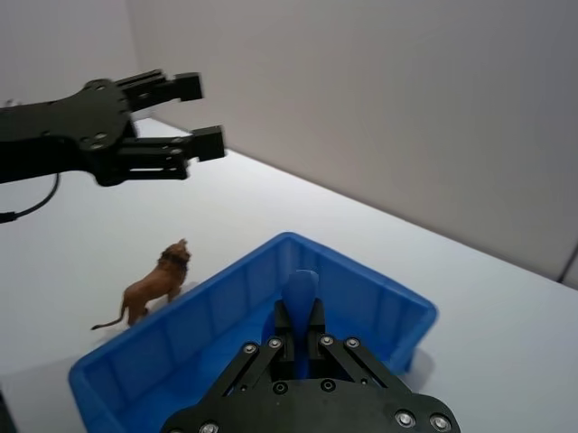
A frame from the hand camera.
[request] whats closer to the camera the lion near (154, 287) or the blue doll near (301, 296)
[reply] The blue doll is nearer the lens.
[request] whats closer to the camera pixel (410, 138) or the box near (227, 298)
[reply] The box near (227, 298) is nearer the lens.
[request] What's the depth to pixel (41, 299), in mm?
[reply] Roughly 415 millimetres from the viewpoint.
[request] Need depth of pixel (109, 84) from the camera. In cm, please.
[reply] I'd say 24.0 centimetres.
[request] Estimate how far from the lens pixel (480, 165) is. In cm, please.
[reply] 44.8 centimetres from the camera.
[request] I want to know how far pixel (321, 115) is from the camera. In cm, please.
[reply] I'd say 58.8 centimetres.
